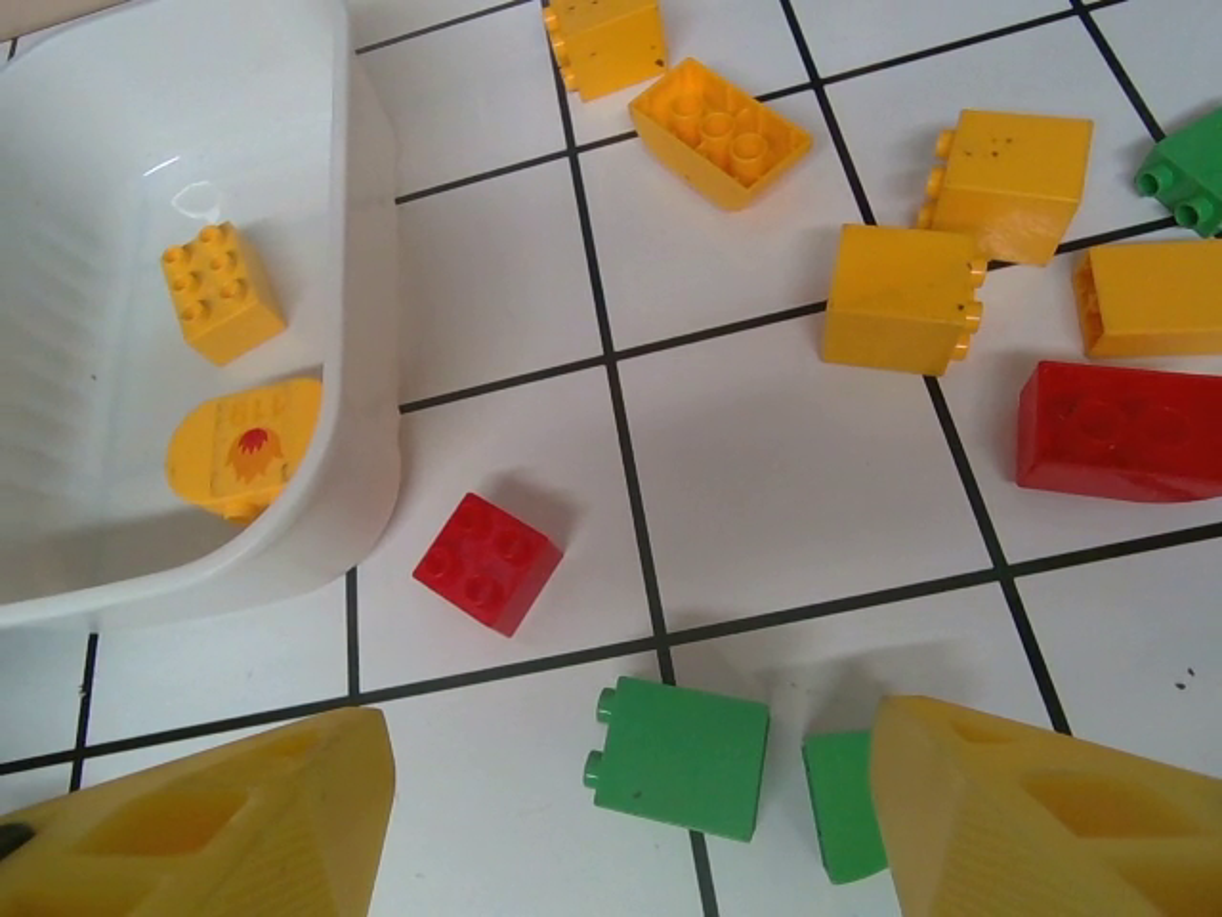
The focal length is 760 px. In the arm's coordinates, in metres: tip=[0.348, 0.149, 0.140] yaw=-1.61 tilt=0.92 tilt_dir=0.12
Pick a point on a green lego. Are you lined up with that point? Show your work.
Green lego: pixel (680, 759)
Where the gripper would land, going straight down: (711, 781)
Error right in the picture: about -0.007 m
Error up in the picture: about 0.006 m
Picture right, in the arm's axes = (cos(yaw), sin(yaw)) = (cos(-1.61), sin(-1.61)) = (-0.039, -0.999)
Picture up, in the arm's axes = (-sin(yaw), cos(yaw)) = (0.999, -0.039)
Move = error right * picture right + error up * picture up = -0.007 * (-0.039, -0.999) + 0.006 * (0.999, -0.039) = (0.006, 0.007) m
Goal = tip + move = (0.348, 0.149) + (0.006, 0.007) = (0.354, 0.156) m
Length of the move = sqrt(0.006^2 + 0.007^2) = 0.009 m
Lined up (within 0.02 m)? 0.009 < 0.02, so yes
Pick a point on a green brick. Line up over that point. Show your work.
Green brick: pixel (837, 759)
Where the gripper would land, going straight down: (711, 781)
Error right in the picture: about 0.031 m
Error up in the picture: about 0.005 m
Picture right, in the arm's axes = (cos(yaw), sin(yaw)) = (cos(-1.61), sin(-1.61)) = (-0.039, -0.999)
Picture up, in the arm's axes = (-sin(yaw), cos(yaw)) = (0.999, -0.039)
Move = error right * picture right + error up * picture up = 0.031 * (-0.039, -0.999) + 0.005 * (0.999, -0.039) = (0.004, -0.031) m
Goal = tip + move = (0.348, 0.149) + (0.004, -0.031) = (0.352, 0.118) m
Length of the move = sqrt(0.004^2 + (-0.031)^2) = 0.031 m
Already lined up (within 0.02 m)? 0.031 >= 0.02, so no
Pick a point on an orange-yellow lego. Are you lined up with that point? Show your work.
Orange-yellow lego: pixel (697, 123)
Where the gripper would land, going straight down: (711, 781)
Error right in the picture: about 0.009 m
Error up in the picture: about 0.222 m
Picture right, in the arm's axes = (cos(yaw), sin(yaw)) = (cos(-1.61), sin(-1.61)) = (-0.039, -0.999)
Picture up, in the arm's axes = (-sin(yaw), cos(yaw)) = (0.999, -0.039)
Move = error right * picture right + error up * picture up = 0.009 * (-0.039, -0.999) + 0.222 * (0.999, -0.039) = (0.221, -0.018) m
Goal = tip + move = (0.348, 0.149) + (0.221, -0.018) = (0.569, 0.131) m
Length of the move = sqrt(0.221^2 + (-0.018)^2) = 0.222 m
Lined up (within 0.02 m)? 0.222 >= 0.02, so no
